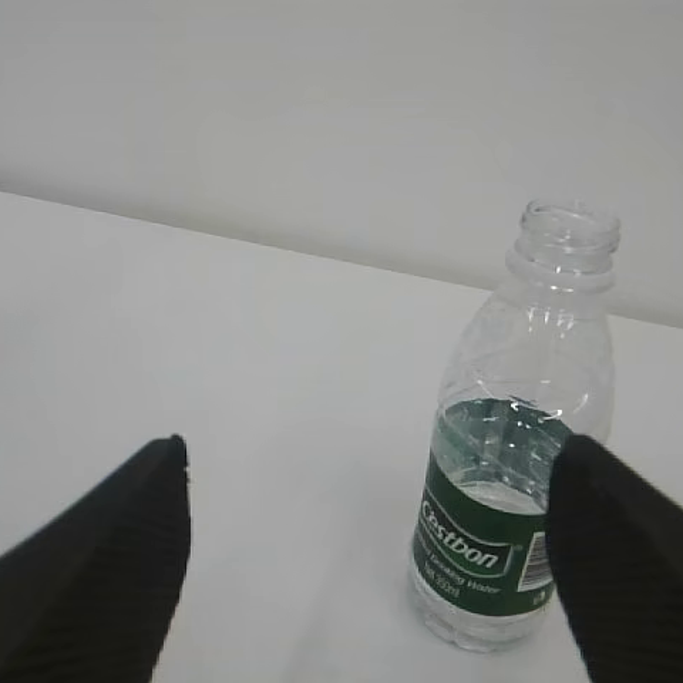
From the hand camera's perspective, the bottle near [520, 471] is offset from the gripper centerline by 2.5 inches down.
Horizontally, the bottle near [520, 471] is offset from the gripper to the right.
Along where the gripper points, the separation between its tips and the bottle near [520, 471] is 3.2 inches.
